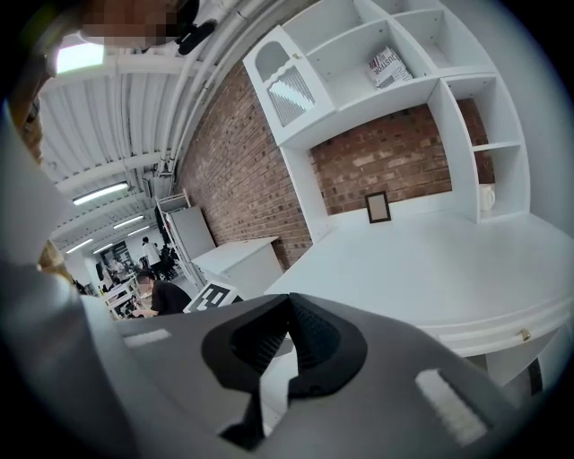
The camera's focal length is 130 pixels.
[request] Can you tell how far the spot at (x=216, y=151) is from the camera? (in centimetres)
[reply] 136 centimetres.
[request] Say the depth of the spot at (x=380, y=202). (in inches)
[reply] 23 inches.
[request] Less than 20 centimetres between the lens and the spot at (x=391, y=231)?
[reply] Nope.
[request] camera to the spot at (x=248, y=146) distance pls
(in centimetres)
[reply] 105 centimetres.
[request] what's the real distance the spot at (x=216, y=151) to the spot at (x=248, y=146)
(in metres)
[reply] 0.60 metres.
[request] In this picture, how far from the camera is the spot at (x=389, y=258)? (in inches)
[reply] 13 inches.
